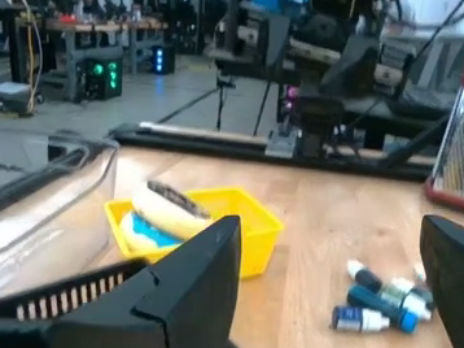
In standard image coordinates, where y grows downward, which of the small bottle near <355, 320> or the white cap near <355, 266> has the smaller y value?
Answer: The white cap.
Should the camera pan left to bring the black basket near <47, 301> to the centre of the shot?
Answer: Yes.
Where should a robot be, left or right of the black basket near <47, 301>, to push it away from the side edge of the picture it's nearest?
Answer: Left.
